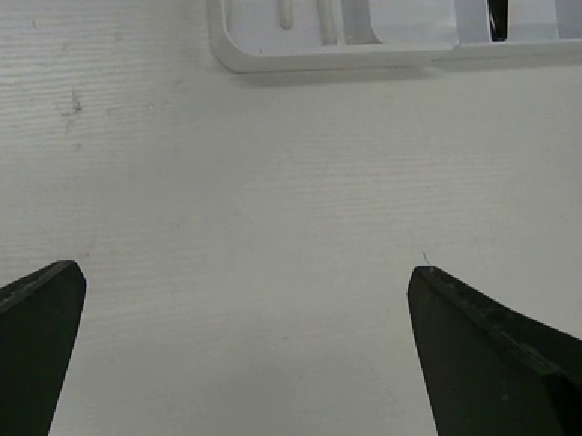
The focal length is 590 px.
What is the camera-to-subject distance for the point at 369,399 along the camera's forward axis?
378 millimetres

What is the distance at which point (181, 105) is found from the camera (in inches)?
13.41

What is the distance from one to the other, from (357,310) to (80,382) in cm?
17.1

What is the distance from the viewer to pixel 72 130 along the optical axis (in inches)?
12.75

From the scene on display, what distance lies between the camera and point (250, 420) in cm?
35.6

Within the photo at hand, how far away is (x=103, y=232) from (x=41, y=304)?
0.21m

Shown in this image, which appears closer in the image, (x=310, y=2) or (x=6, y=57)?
(x=6, y=57)

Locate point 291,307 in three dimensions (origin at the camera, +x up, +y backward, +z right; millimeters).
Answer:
(-55, -362, 0)

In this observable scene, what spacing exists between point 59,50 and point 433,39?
0.23 meters

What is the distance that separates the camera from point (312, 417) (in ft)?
1.20

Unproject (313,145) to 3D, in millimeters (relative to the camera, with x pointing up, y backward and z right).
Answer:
(45, -364, 14)

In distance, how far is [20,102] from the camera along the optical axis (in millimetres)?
316

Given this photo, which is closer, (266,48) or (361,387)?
(266,48)

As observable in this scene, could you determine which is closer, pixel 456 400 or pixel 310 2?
pixel 456 400

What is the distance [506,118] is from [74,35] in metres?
0.28

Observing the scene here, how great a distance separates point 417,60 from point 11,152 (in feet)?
0.81

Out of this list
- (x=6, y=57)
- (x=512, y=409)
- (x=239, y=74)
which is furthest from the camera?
(x=239, y=74)

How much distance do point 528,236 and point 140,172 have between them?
26.3 centimetres

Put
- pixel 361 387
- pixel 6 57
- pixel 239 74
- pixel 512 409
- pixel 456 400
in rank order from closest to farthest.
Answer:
1. pixel 512 409
2. pixel 456 400
3. pixel 6 57
4. pixel 239 74
5. pixel 361 387

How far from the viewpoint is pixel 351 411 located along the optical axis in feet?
1.23

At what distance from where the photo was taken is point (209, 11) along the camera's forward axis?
1.118 feet

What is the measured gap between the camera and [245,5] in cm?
34.7

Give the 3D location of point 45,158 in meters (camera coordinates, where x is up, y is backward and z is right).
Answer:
(0.033, -0.320, -0.136)
